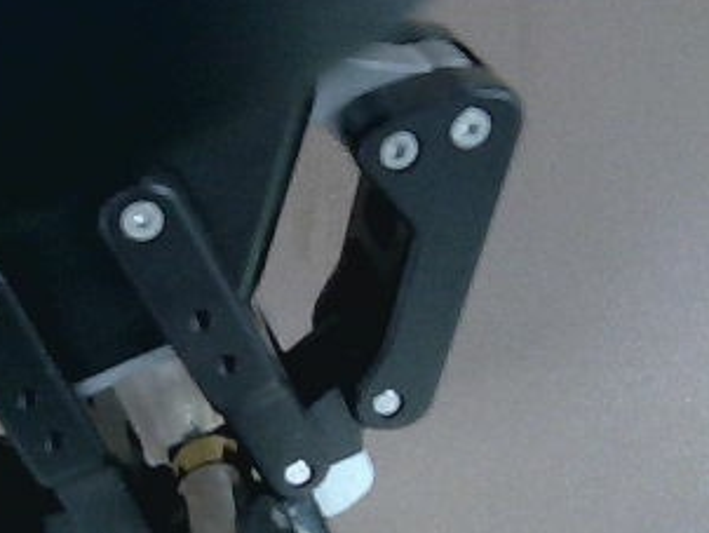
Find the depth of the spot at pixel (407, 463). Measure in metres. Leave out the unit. 0.359
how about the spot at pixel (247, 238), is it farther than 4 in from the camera Yes.
